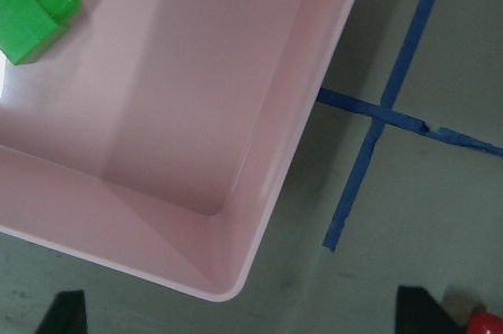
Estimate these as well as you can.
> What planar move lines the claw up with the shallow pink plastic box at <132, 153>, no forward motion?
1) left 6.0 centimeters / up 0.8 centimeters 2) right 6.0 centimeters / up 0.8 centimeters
1) left 6.0 centimeters / up 0.8 centimeters
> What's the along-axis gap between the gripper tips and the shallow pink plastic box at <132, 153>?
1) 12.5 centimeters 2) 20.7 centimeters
2) 20.7 centimeters
